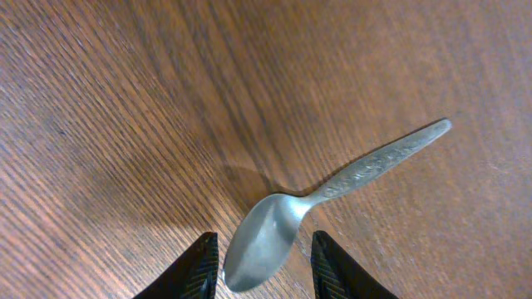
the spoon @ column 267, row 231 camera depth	11 centimetres
